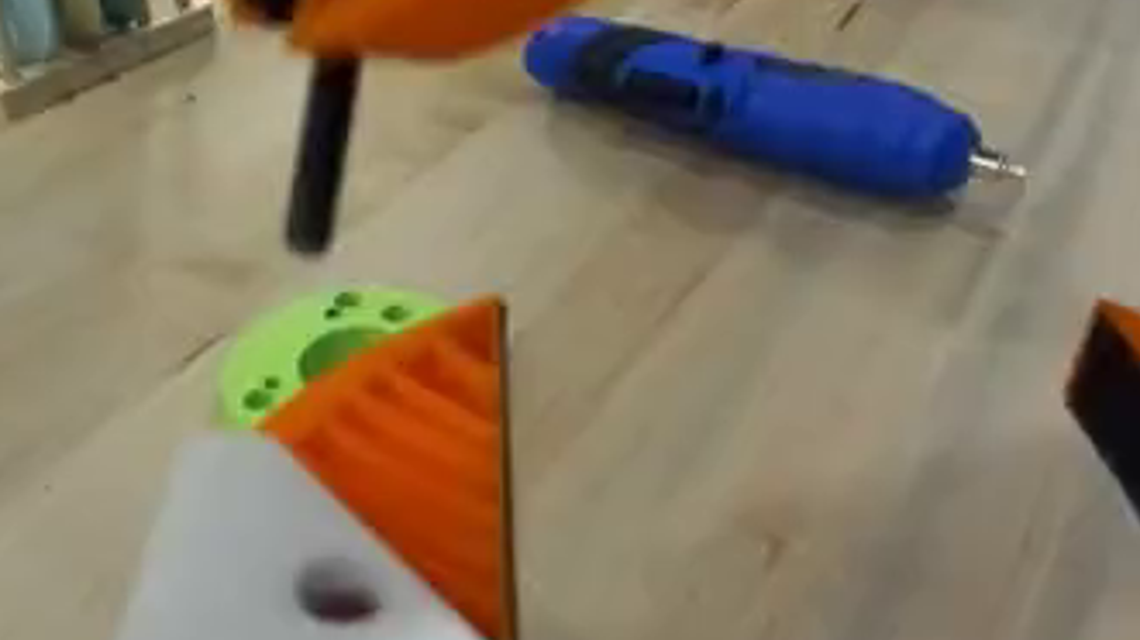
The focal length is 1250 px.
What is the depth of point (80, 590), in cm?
36.6
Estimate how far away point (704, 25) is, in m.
0.669
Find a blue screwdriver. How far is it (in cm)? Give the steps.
Position in the image: (838, 125)
Opposite edges: (763, 159), (788, 58)
Apparent size = sqrt((788 - 763)^2 + (159 - 58)^2) = 104 px
True size ≈ 4.4 cm
Depth = focal length * true size / apparent size = 1250 * 4.4 / 104 = 52.9 cm
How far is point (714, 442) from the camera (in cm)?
41.4
